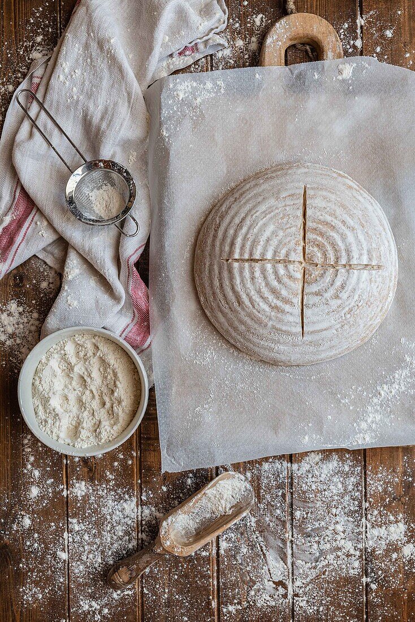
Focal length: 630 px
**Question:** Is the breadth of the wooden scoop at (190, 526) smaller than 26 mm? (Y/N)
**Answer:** N

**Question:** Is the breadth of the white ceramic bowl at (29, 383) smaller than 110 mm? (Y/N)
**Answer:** N

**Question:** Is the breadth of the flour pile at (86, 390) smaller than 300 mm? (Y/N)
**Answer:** Y

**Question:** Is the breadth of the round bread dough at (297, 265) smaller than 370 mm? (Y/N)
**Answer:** Y

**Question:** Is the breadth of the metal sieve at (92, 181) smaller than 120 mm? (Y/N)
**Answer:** Y

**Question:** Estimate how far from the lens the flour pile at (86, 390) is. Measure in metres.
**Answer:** 0.724 m

